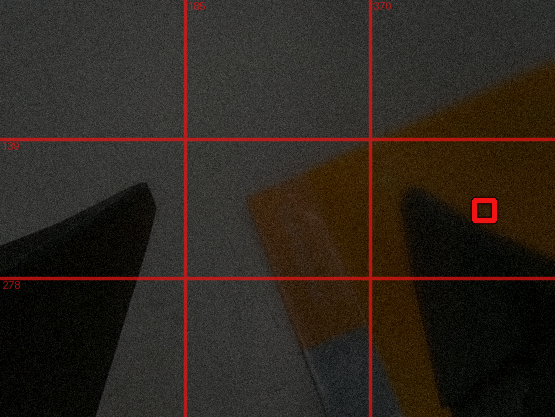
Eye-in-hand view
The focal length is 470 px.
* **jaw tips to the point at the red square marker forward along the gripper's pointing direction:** 0.044 m
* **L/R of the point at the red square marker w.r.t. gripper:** Right
